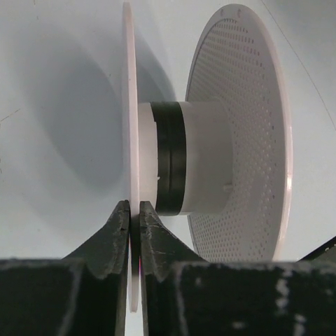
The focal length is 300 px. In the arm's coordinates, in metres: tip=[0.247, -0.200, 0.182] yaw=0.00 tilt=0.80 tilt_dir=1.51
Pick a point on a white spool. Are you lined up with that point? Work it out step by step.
White spool: pixel (238, 140)
Spot straight below the gripper: (126, 174)
Error right in the image ~ 0.061 m
Error up in the image ~ 0.033 m
Image right, in the arm's axes = (cos(yaw), sin(yaw)) = (cos(0.00), sin(0.00)) = (1.000, 0.000)
Image up, in the arm's axes = (-sin(yaw), cos(yaw)) = (0.000, 1.000)
Move = error right * image right + error up * image up = 0.061 * (1.000, 0.000) + 0.033 * (0.000, 1.000) = (0.061, 0.033) m
New position = tip + move = (0.247, -0.200) + (0.061, 0.033) = (0.308, -0.167) m
Distance to move = sqrt(0.061**2 + 0.033**2) = 0.069 m
Lined up (within 0.02 m)? 0.069 >= 0.02, so no
